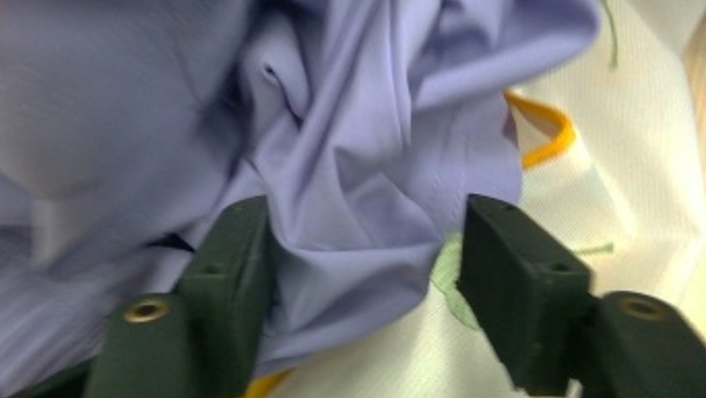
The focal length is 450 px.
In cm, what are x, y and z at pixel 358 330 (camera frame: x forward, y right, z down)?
(9.3, 0.1, 2.7)

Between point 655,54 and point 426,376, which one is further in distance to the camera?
point 655,54

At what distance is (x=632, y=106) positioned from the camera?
16.6 centimetres

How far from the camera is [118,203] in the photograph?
0.303 feet

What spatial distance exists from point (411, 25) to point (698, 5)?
16.3cm

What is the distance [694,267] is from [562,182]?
5.0 centimetres

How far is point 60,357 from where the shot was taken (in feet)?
0.290

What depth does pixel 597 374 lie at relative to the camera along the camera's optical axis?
0.068 metres

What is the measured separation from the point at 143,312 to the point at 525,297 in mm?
59

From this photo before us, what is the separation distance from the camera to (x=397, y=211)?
101mm

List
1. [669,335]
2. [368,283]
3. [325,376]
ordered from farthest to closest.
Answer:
[325,376] > [368,283] > [669,335]

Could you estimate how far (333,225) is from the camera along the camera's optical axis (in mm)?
94

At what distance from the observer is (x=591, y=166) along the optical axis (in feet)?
0.495

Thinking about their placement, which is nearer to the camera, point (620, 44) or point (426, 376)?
point (426, 376)

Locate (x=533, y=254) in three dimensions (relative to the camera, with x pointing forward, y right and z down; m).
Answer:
(0.076, 0.030, 0.009)

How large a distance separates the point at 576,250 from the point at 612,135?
50mm

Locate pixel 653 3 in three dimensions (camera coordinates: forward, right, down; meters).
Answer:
(0.186, 0.119, -0.078)

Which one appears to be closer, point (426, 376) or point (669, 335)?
point (669, 335)

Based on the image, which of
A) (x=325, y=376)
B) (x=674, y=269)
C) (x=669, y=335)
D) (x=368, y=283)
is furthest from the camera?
(x=674, y=269)

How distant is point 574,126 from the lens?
0.158 meters

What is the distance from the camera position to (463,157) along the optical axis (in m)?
0.119

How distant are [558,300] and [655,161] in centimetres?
11.8

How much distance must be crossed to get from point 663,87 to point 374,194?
13.6 cm
